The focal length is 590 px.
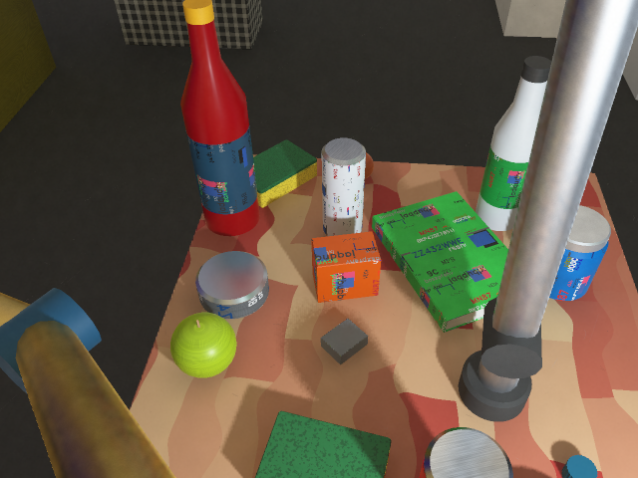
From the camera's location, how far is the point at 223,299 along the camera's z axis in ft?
2.187

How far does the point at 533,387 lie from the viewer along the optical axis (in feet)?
2.030

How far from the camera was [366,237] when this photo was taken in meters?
0.691

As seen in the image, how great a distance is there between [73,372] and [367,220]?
495 millimetres

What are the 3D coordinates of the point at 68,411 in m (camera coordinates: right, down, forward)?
(-0.142, 0.098, 0.333)

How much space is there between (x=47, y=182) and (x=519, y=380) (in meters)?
1.697

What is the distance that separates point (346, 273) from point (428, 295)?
0.328 feet

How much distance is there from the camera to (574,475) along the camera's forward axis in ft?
1.753

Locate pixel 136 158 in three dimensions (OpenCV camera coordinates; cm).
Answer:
(-60.8, -26.7, 194.9)

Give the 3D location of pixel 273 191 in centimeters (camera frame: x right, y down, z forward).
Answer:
(-6.4, -6.7, 82.3)

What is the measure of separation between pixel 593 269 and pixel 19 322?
58.7cm

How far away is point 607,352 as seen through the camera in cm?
64.9

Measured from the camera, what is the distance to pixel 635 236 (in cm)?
165.3

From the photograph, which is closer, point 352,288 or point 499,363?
point 499,363

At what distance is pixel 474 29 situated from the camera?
8.463 feet

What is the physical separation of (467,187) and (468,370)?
0.338 meters

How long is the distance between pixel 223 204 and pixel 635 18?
528 mm

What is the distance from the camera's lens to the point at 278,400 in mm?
613

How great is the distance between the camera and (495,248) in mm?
734
